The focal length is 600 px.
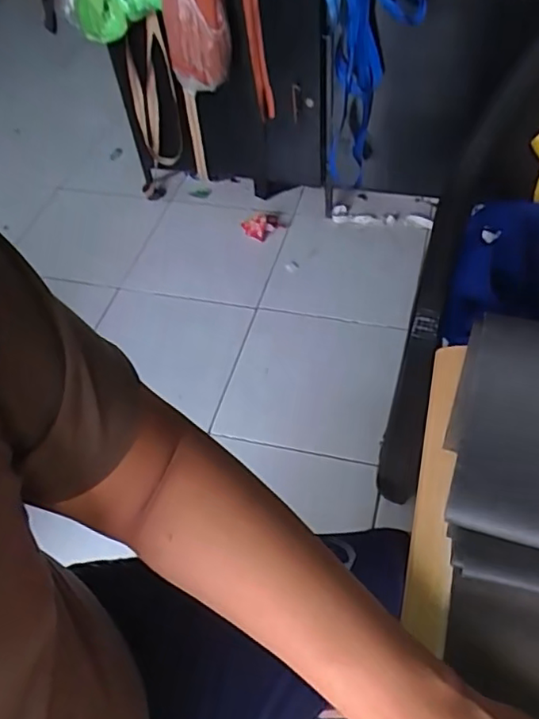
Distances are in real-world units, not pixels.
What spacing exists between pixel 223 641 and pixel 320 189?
1434mm

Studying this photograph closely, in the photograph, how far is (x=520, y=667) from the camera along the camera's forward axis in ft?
1.131

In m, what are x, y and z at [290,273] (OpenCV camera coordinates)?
(0.059, -0.239, 1.681)

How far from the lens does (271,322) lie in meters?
1.622

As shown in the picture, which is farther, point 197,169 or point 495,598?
point 197,169

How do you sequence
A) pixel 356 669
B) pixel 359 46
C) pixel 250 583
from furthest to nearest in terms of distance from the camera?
pixel 359 46 → pixel 250 583 → pixel 356 669

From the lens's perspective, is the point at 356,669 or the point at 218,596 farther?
the point at 218,596

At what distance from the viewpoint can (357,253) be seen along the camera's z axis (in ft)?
5.882

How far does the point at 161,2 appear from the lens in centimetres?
139.9

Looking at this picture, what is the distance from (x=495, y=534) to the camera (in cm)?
37.8

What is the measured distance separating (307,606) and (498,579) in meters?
0.125

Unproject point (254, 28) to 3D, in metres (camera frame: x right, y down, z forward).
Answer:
(-0.034, -0.748, 1.379)

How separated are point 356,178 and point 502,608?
1.476 m

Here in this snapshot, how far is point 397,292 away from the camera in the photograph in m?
1.677

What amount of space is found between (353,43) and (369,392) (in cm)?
83.7

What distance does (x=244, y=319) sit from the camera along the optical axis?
1646mm

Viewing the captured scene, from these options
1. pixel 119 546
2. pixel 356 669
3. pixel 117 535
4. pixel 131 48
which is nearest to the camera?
pixel 356 669

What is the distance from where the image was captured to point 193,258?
1850 millimetres

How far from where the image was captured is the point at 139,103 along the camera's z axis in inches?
66.05

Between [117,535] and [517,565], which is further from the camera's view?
[117,535]

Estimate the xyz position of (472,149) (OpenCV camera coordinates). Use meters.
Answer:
(0.454, -0.468, 1.333)

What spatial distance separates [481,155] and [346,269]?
0.530m

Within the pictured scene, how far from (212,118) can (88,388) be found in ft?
4.644
